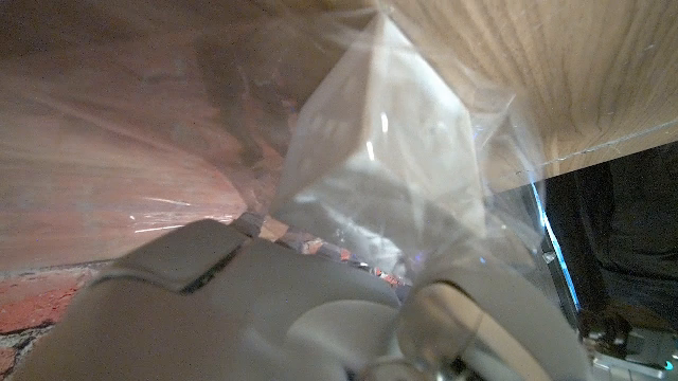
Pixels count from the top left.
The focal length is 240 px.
The camera sees point [142, 297] at a depth of 2.0 inches.
From the lens, point [155, 278] is about 2.1 inches away.
The direct distance between point [174, 275] and point [142, 297] works out to 0.3 inches.
The depth of point [196, 284] is 2.3 inches.
The camera sees point [174, 275] at a depth of 2.2 inches.
Point [194, 258] is at a depth of 2.4 inches.
